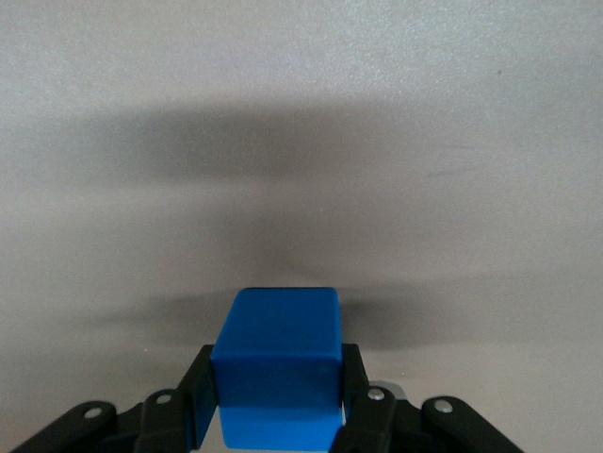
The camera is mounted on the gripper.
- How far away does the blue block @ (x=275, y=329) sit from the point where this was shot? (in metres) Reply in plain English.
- 0.147 meters from the camera.
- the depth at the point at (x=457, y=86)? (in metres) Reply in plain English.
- The point at (x=457, y=86) sits about 0.139 meters away.
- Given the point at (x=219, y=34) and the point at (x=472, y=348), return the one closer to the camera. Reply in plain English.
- The point at (x=219, y=34).
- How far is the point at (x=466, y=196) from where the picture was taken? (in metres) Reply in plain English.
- Depth: 0.154 meters.
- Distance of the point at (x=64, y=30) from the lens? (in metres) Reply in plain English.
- About 0.142 meters.
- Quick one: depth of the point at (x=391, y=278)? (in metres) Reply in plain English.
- 0.169 meters or so.
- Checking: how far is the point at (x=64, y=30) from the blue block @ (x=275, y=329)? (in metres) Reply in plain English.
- My estimate is 0.145 meters.
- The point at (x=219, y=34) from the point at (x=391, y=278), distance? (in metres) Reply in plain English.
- That's roughly 0.126 meters.
